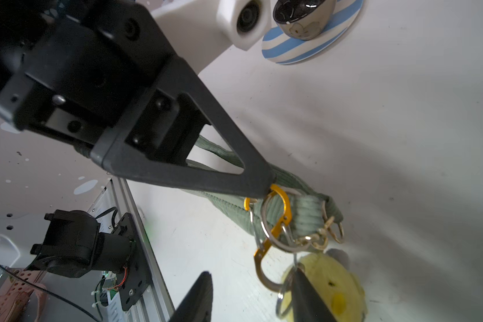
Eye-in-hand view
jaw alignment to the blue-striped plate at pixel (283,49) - right by 63 millimetres, then up by 118 millimetres
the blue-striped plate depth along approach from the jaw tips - 392 millimetres
